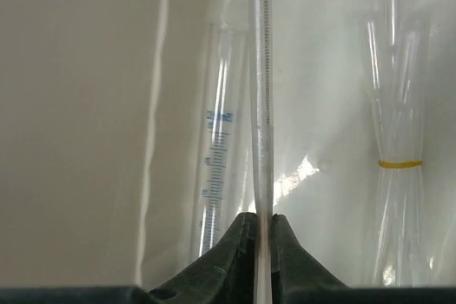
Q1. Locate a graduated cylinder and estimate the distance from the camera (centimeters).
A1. (216, 156), 24.0 cm

